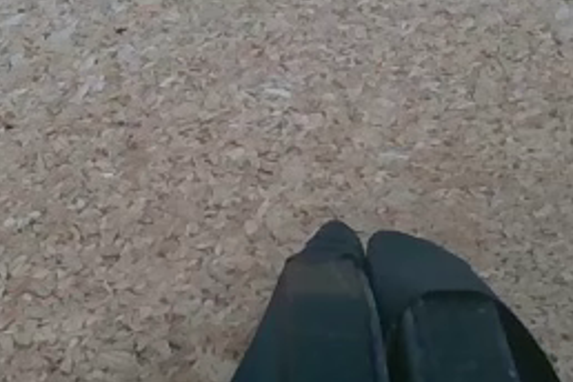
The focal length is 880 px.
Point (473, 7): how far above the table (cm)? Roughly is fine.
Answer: 0
